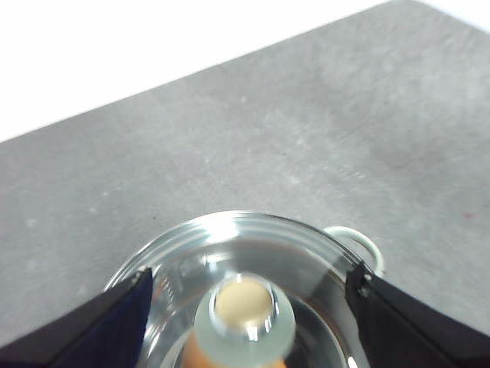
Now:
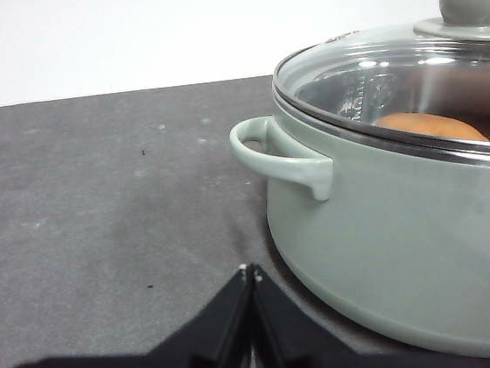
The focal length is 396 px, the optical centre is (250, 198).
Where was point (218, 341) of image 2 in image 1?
on the gripper
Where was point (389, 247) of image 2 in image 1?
out of view
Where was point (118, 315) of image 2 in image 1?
out of view
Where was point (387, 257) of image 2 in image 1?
out of view
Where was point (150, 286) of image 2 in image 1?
out of view
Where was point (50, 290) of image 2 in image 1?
out of view
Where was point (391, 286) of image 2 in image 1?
out of view
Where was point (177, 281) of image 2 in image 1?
out of view
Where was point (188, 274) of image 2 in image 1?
out of view
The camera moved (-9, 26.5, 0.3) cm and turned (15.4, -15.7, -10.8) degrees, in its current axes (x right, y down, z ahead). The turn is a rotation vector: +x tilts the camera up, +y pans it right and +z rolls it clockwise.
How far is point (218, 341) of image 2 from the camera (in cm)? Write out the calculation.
Match in image 1: it moves with the camera, so can't triangulate
Depth by eye ≈ 8.4 cm
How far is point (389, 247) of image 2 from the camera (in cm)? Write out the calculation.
Match in image 1: out of view, so can't triangulate
Depth by eye ≈ 20.2 cm
